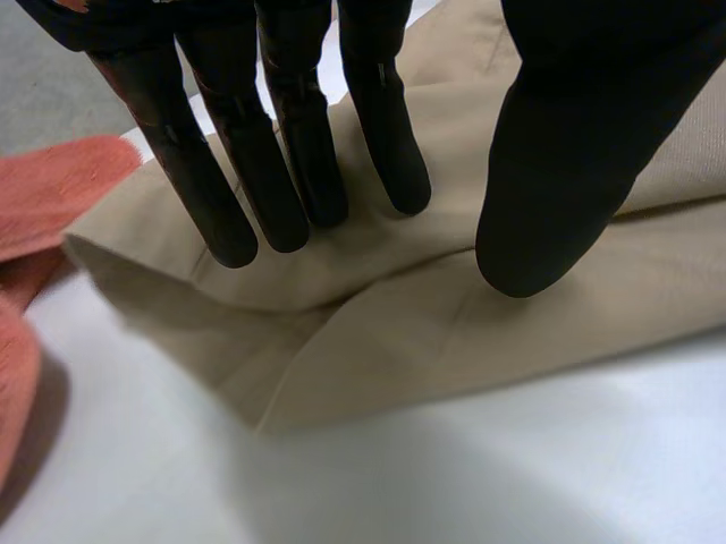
What depth would a depth sensor at the camera report for the spot at pixel (332, 81)?
=> About 0.405 metres.
What depth would a depth sensor at the camera report for the spot at pixel (243, 330)?
=> About 0.170 metres.
What depth would a depth sensor at the camera report for the spot at pixel (123, 405)?
=> About 0.161 metres.
